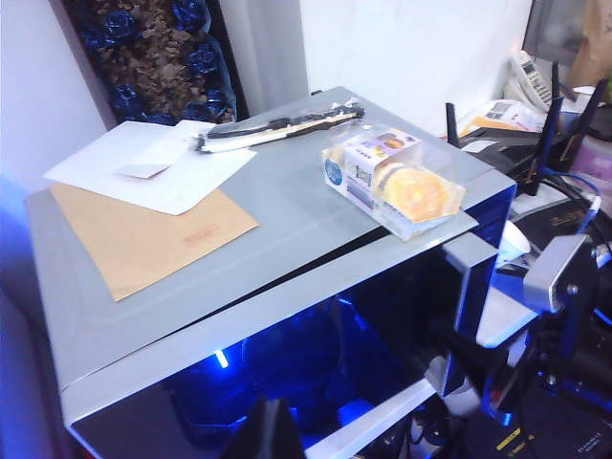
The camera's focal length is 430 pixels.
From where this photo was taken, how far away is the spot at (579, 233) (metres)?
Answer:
Around 0.670 m.
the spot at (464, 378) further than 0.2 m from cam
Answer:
yes
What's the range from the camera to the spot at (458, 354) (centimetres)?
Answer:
That's 39.3 cm.
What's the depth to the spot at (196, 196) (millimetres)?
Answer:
Depth: 468 mm.
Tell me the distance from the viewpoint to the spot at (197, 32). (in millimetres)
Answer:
682 mm from the camera.
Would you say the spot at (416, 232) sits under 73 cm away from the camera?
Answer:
yes
